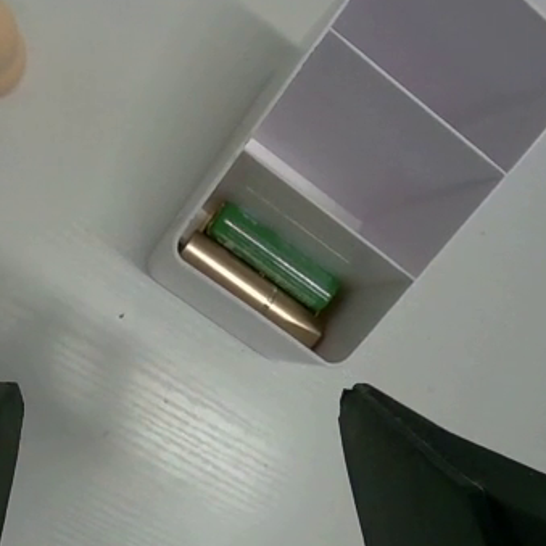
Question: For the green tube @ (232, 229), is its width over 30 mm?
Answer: No.

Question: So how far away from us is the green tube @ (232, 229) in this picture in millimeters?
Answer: About 301 mm.

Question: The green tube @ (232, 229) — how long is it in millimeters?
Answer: About 69 mm.

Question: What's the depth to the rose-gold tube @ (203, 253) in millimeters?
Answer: About 299 mm.

